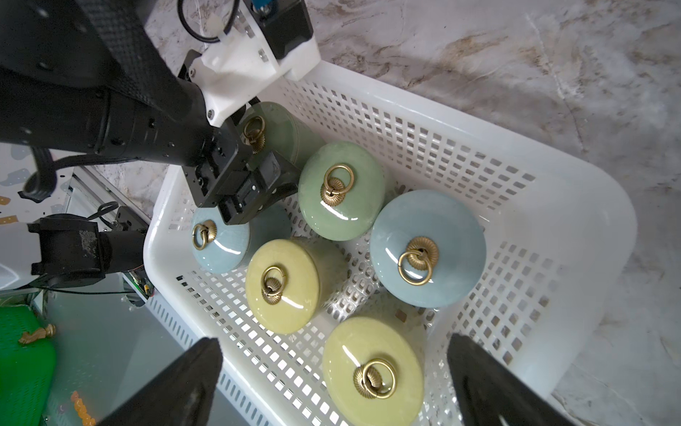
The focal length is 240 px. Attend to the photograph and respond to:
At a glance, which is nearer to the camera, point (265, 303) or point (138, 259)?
point (265, 303)

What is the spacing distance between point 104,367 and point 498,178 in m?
0.711

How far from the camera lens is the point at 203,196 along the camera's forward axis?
18.8cm

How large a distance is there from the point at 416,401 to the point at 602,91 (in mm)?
289

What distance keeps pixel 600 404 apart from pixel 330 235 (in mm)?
264

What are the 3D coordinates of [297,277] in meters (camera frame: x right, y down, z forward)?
(-0.038, 0.052, 0.208)

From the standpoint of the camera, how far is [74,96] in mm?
113

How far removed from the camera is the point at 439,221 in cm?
17.1

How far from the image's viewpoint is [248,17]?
148 mm

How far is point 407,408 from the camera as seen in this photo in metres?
0.173

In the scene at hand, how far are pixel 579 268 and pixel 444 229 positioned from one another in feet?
0.239

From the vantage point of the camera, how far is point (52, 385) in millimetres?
530

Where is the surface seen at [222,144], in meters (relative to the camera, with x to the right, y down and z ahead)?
(-0.085, -0.046, 0.172)

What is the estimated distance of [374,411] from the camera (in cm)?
17.9

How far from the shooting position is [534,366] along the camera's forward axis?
143mm

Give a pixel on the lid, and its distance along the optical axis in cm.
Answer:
(284, 130), 22.1 cm

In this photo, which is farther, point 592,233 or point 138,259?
point 138,259

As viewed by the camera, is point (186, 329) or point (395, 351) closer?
point (395, 351)

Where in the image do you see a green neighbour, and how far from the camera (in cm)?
[341, 190], 19.3 cm
